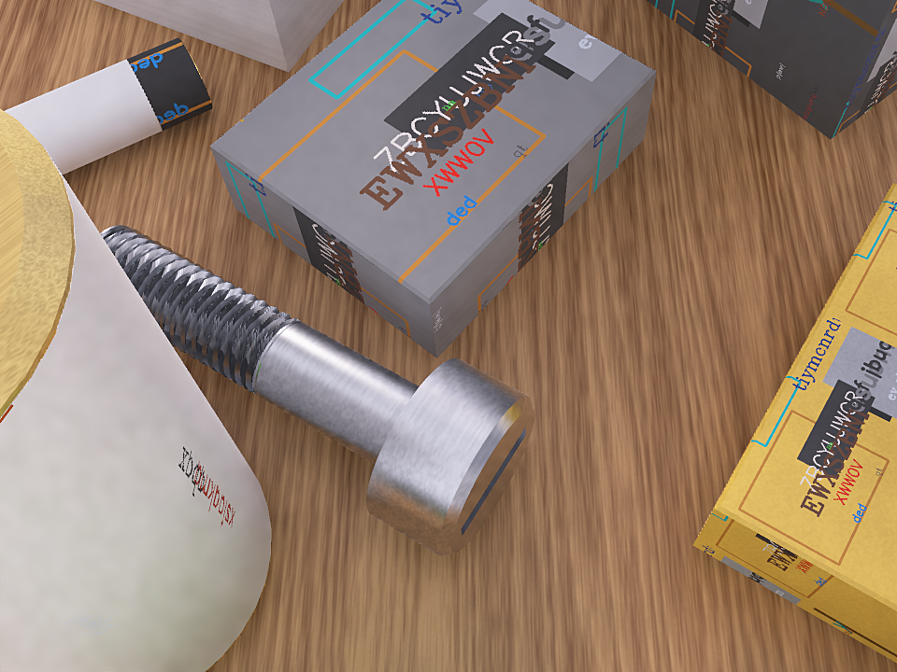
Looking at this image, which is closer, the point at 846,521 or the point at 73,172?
the point at 846,521

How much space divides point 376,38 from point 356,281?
6.6cm

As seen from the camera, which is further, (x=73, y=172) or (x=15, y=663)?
(x=73, y=172)

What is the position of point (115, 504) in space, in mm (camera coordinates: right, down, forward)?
(-47, 24, 138)

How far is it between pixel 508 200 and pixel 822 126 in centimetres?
9.7

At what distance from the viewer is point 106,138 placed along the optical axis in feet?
0.866

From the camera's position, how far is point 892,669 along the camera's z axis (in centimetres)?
20.1

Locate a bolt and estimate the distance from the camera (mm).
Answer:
(348, 396), 206 mm

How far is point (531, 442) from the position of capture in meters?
0.229

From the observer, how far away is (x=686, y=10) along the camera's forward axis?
0.281 meters

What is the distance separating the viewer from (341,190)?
232 mm

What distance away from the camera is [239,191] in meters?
0.251

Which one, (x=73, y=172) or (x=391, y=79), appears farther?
(x=73, y=172)

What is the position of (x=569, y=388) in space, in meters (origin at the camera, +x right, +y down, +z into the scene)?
(0.029, 0.013, 0.235)

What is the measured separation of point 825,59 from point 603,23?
0.069 metres

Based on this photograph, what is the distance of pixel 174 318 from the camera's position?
0.221 m

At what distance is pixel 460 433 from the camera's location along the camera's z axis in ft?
0.623

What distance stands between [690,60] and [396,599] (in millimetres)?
173
